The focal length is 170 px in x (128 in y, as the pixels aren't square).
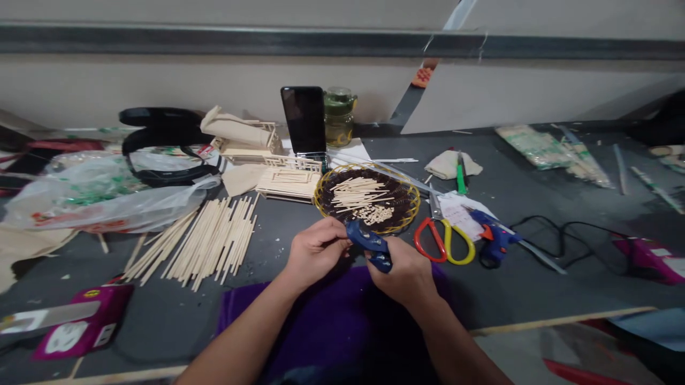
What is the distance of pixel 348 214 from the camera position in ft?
1.175

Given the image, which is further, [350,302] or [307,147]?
[307,147]

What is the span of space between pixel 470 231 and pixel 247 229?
46.3 centimetres

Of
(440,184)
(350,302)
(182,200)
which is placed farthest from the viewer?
(440,184)

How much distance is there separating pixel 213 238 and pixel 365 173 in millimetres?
366

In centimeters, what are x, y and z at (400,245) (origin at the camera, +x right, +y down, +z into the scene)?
(9.7, 10.0, 24.8)

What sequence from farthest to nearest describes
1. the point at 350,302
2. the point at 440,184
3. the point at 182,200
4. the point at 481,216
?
the point at 440,184 → the point at 481,216 → the point at 182,200 → the point at 350,302

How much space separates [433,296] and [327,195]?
0.273 m

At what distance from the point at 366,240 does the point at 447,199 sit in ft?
0.961

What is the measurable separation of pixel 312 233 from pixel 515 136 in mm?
721

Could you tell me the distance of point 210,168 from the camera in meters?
0.391

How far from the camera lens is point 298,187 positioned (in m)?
0.349

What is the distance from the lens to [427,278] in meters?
0.232

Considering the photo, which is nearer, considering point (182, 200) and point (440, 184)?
point (182, 200)

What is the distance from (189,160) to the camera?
42.1 centimetres

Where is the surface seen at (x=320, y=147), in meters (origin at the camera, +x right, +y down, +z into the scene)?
(-0.032, -0.143, 0.392)

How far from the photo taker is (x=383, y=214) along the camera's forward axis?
0.351 metres

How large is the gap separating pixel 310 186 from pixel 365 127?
1.219 feet

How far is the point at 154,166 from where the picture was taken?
39.0 centimetres

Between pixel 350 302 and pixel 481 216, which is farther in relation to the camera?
pixel 481 216

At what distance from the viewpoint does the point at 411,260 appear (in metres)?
0.227

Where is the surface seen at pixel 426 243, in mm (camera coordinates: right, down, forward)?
(180, 131, 333)

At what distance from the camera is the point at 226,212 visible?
36.1 centimetres
